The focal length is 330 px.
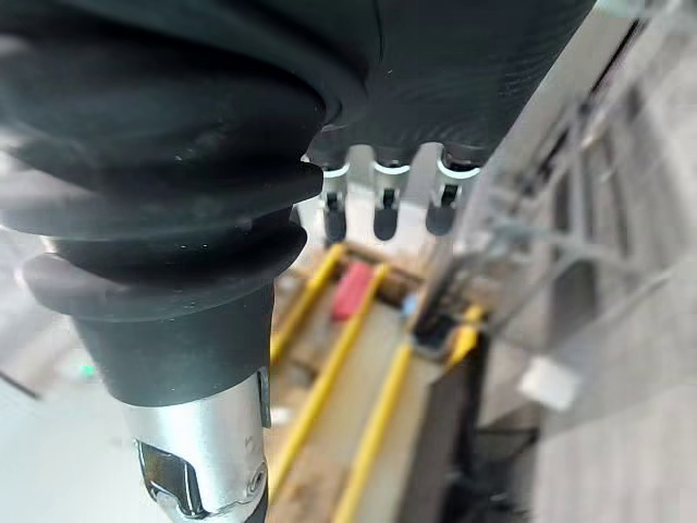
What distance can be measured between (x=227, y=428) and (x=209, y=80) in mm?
80

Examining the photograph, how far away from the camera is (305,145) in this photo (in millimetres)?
64

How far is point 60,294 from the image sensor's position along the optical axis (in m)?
0.053

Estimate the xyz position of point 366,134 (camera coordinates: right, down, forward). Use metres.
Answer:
(0.008, -0.044, 0.103)

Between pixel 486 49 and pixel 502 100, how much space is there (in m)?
0.020

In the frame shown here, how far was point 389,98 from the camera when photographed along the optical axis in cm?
8.0

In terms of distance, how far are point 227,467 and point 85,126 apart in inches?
3.60

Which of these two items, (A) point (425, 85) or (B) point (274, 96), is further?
(A) point (425, 85)

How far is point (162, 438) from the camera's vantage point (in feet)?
0.262

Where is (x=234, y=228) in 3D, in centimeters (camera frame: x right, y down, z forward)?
(-2.0, -0.9, 6.1)

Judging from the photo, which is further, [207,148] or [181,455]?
[181,455]

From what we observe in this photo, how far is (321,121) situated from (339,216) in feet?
0.323

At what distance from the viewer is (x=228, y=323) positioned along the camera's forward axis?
0.075 metres

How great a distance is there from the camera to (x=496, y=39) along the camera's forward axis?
0.200 ft

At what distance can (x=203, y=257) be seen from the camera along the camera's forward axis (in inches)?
2.43

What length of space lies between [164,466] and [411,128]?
0.377 ft

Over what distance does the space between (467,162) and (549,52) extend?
4.9 cm

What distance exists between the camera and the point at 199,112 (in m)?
0.041

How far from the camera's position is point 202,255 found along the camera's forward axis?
0.202ft

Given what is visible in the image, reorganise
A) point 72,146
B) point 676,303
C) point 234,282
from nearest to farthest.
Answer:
1. point 72,146
2. point 234,282
3. point 676,303

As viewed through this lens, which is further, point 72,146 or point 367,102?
point 367,102

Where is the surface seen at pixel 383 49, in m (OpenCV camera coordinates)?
(0.008, -0.042, 0.061)

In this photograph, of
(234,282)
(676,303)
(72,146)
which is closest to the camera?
(72,146)
